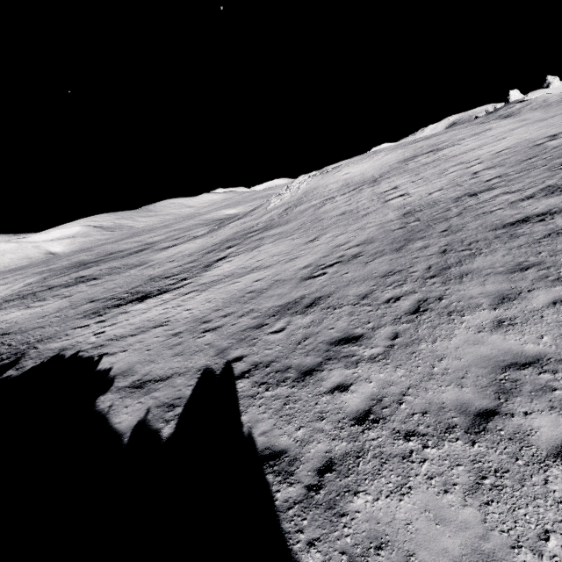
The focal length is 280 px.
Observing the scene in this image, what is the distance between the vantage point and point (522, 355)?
241 inches

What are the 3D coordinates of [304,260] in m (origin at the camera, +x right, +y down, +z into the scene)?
(1.41, -1.25, 17.03)

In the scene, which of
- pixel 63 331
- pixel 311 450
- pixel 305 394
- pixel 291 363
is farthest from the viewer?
pixel 63 331

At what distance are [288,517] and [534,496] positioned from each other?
148 inches

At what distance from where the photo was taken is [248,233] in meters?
31.9

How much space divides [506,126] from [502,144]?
13.0 meters

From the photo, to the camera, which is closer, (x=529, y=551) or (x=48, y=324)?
(x=529, y=551)

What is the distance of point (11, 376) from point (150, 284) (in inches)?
493

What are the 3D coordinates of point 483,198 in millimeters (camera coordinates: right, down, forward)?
(10523, -4314, 14609)

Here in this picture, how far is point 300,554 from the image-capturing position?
171 inches

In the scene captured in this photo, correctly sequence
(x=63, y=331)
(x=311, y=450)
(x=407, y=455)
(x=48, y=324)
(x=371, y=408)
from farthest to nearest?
(x=48, y=324), (x=63, y=331), (x=371, y=408), (x=311, y=450), (x=407, y=455)

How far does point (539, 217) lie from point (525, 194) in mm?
3000

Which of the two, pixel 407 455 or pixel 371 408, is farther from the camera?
pixel 371 408

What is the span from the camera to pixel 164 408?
868 centimetres

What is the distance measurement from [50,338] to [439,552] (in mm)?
23295

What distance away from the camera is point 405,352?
746cm

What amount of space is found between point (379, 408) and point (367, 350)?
2.03 meters

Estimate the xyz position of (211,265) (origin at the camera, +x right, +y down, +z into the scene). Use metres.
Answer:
(-6.18, -1.36, 24.86)

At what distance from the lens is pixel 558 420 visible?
15.7 feet

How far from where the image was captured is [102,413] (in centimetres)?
938

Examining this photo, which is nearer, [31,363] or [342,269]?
[342,269]

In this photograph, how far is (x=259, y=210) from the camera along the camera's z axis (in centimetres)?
4553

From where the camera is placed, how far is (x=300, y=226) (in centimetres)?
2469
